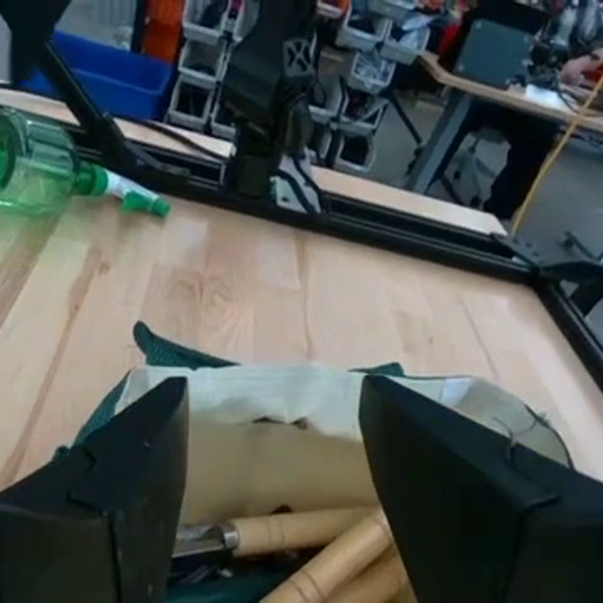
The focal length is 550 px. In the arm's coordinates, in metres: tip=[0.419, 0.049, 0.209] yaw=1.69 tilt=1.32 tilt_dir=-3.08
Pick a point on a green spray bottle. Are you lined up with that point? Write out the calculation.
Green spray bottle: at (24, 164)
Going straight down, the gripper lands: below the image
Gap right in the image: about -0.147 m
Gap up in the image: about 0.347 m
Image right, in the arm's axes = (cos(yaw), sin(yaw)) = (cos(1.69), sin(1.69)) = (-0.119, 0.993)
Image up, in the arm's axes = (-sin(yaw), cos(yaw)) = (-0.993, -0.119)
Move = gap right * image right + gap up * image up = -0.147 * (-0.119, 0.993) + 0.347 * (-0.993, -0.119) = (-0.327, -0.187) m
New position = tip + move = (0.419, 0.049) + (-0.327, -0.187) = (0.092, -0.138) m
Length of the move = sqrt((-0.327)^2 + (-0.187)^2) = 0.377 m
Lined up (within 0.02 m)? 0.377 >= 0.02, so no
